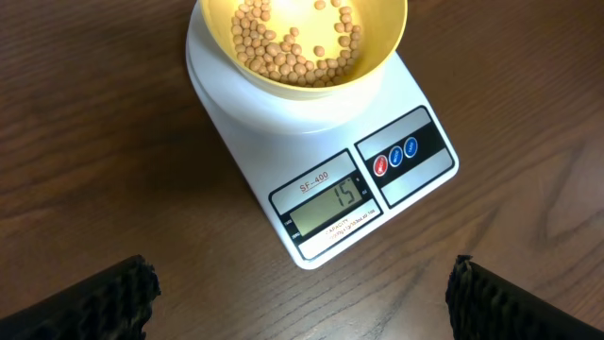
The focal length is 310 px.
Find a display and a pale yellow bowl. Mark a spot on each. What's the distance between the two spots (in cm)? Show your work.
Display: pixel (327, 204), depth ≈ 21.8 cm
Pale yellow bowl: pixel (380, 15), depth ≈ 19.9 cm
Offset across the image ≈ 12.9 cm
Depth offset = 21.8 - 19.9 = 1.9 cm
Straight-line distance = √(offset across the image² + depth offset²) = √(12.9² + 1.9²) = 13.0 cm
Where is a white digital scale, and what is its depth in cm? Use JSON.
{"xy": [344, 155], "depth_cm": 22.3}
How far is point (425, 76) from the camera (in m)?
0.270
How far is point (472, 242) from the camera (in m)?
0.249
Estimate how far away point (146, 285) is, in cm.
9.2
